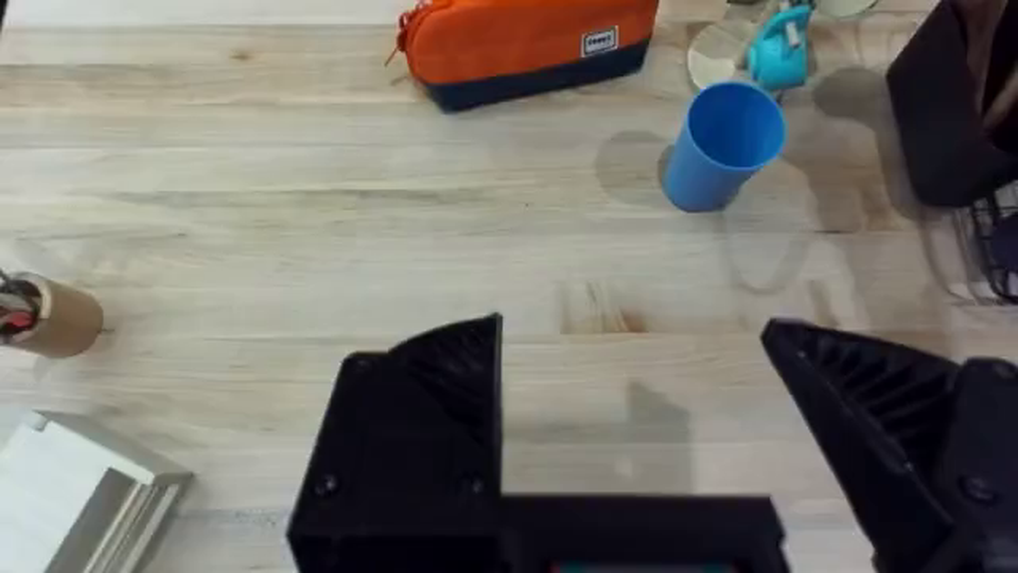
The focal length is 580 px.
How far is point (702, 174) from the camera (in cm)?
45.6
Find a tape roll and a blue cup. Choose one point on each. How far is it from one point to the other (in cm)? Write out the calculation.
Tape roll: at (46, 315), depth ≈ 45.7 cm
Blue cup: at (724, 147), depth ≈ 50.6 cm
Difference across the image ≈ 57.2 cm
Depth difference = 50.6 - 45.7 = 4.9 cm
Total distance = √(difference across the image² + depth difference²) = √(57.2² + 4.9²) = 57.4 cm
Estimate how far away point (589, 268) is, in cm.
51.6
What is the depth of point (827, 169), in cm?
54.3
